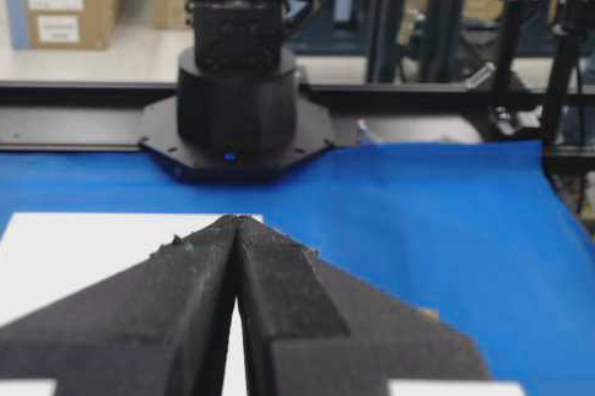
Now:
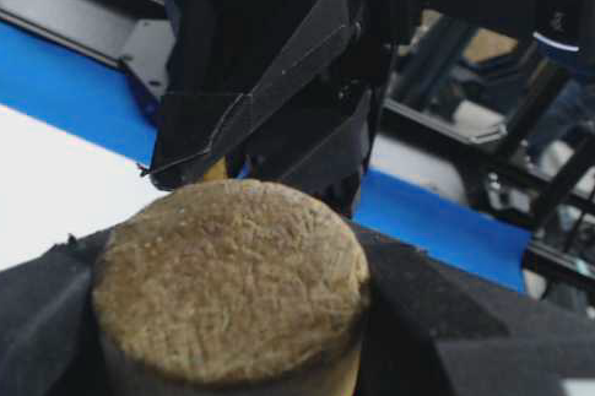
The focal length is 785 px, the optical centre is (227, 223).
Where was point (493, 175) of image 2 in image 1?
[500, 108]
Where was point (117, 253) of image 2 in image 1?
moved
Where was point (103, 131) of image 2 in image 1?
[144, 202]
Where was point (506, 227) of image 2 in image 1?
[513, 145]
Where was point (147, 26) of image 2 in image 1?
[153, 109]
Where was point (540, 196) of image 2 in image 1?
[544, 108]
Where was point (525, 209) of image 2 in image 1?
[536, 124]
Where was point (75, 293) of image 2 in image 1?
on the gripper
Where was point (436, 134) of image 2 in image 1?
[433, 95]
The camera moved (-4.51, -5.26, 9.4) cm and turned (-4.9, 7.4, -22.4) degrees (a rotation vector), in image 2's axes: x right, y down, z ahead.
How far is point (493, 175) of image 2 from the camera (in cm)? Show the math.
Same point in image 1: (500, 108)
Lens distortion: small
With the camera's turn undone = (500, 108) rotated by (4.9, -7.4, 22.4) degrees = (430, 137)
Parallax in x = 430 - 493 = -63 px
Pixels from centre = 430 - 227 = 203 px
Depth = (focal length * move right - pixels from centre * move ahead) / parallax = (785 * (-4.51) - 203 * 9.4) / (-63) = (-3540.35 - 1908.2) / (-63) = -5448.55 / (-63) = 86.5 cm
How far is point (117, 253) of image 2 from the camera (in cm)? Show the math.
Same point in image 1: it moved, so can't triangulate
Depth: about 11.9 cm
